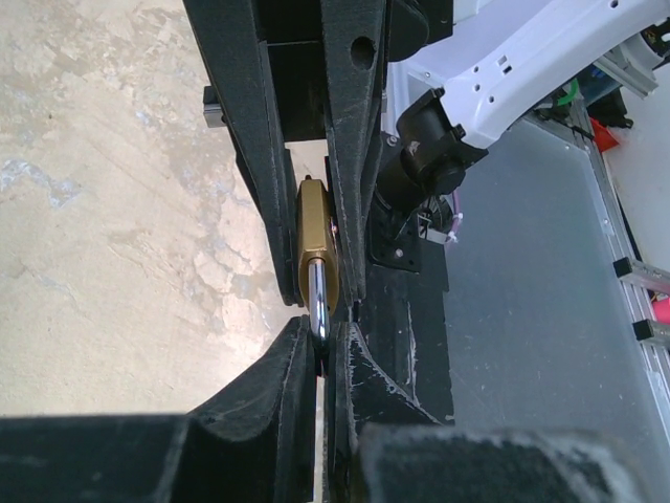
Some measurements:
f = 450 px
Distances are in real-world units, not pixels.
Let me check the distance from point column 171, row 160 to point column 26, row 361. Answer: 214 millimeters
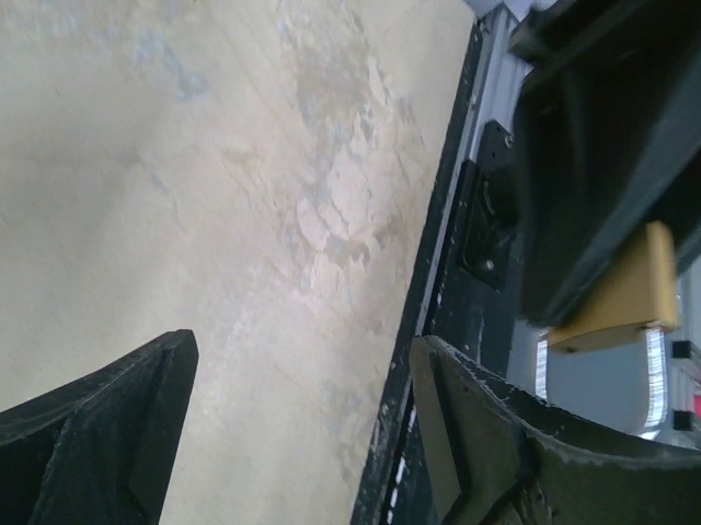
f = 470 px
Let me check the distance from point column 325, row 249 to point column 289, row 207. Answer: 46 millimeters
